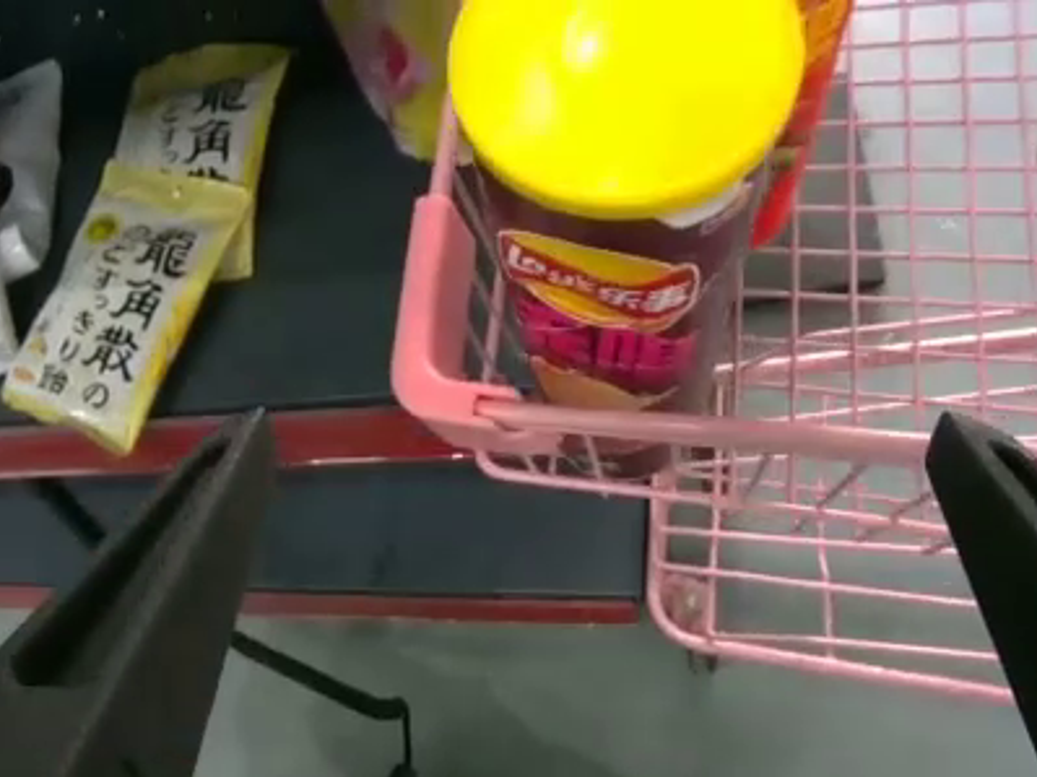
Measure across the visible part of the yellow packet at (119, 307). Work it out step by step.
Real size ≈ 18.3 cm
Endpoints: (65, 421), (183, 177)
Size in pixels = √((183 - 65)² + (421 - 177)²) = 271 px
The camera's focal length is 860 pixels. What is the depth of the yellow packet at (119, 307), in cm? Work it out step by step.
Distance from the camera = focal length · real size / size in pixels = 860 · 18.3 / 271 = 58.1 cm
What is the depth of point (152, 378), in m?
0.54
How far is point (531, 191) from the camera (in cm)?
16.1
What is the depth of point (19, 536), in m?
1.07
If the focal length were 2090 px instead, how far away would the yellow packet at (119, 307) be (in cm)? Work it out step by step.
Distance from the camera = focal length · real size / size in pixels = 2090 · 18.3 / 271 = 141.1 cm
